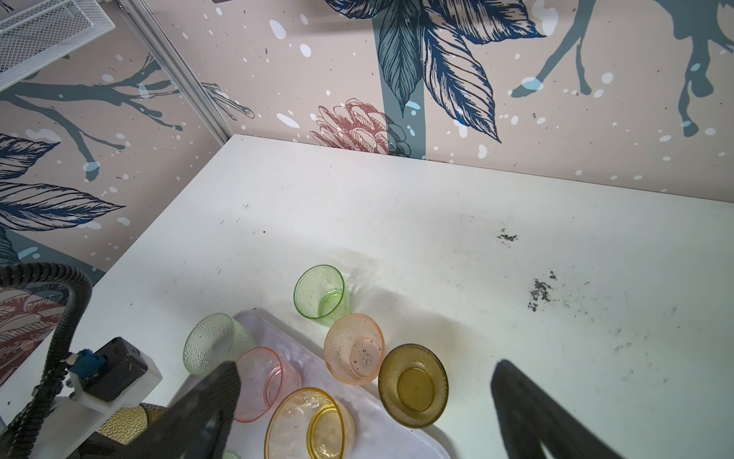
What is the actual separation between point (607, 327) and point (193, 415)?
1.458 feet

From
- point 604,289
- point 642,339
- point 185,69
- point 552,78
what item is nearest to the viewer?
point 642,339

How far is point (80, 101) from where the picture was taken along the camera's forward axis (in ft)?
1.766

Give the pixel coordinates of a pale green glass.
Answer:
(210, 345)

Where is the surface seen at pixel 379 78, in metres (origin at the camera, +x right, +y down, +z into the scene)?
(0.025, -0.261, 0.489)

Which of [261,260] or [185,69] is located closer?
[261,260]

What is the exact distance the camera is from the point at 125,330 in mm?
481

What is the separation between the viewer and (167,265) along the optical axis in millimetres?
549

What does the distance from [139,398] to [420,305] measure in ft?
1.070

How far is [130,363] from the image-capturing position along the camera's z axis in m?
0.207

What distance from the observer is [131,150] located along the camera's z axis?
629mm

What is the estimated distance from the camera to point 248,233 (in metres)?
0.551

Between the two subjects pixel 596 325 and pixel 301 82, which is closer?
pixel 596 325

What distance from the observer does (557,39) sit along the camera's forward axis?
0.343 meters

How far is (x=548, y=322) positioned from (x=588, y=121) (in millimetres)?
293

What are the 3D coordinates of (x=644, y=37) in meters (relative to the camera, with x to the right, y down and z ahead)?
(0.334, -0.211, 0.309)

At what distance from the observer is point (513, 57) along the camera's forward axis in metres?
0.379

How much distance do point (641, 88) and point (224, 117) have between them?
2.988 feet
